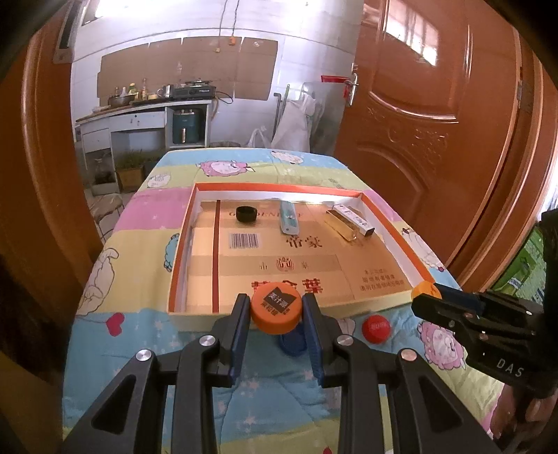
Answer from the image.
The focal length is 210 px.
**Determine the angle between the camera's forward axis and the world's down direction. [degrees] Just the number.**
53

